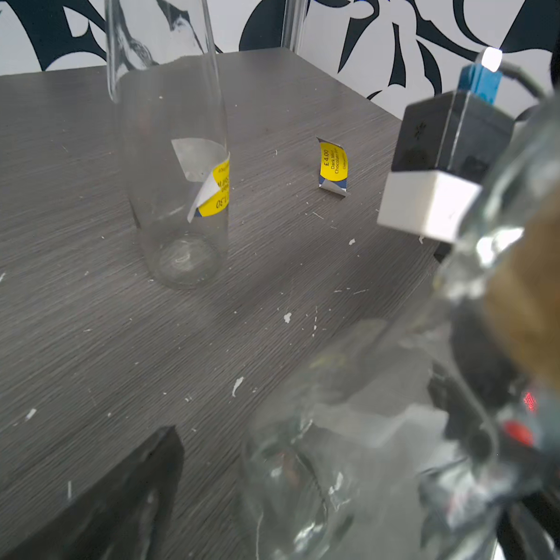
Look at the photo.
Camera-to-yellow label @ (218,203) range? Report lengths in cm. A rough figure will do. Digits only.
=> 25
need to line up on the yellow label @ (218,203), how much each way
Report lengths in cm. A rough figure will do.
=> left: 8 and up: 2
